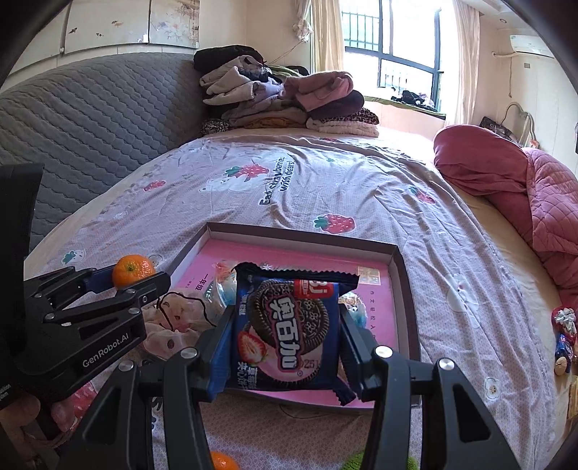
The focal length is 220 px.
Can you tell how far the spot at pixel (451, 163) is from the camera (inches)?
Approx. 21.9 in.
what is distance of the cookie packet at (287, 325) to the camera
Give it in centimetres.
Approx. 9.9 cm.
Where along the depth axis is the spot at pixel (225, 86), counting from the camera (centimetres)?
Approx. 92.9 cm.
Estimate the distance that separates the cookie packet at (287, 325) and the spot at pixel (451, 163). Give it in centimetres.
Approx. 79.9 cm.
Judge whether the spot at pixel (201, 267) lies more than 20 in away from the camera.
No.
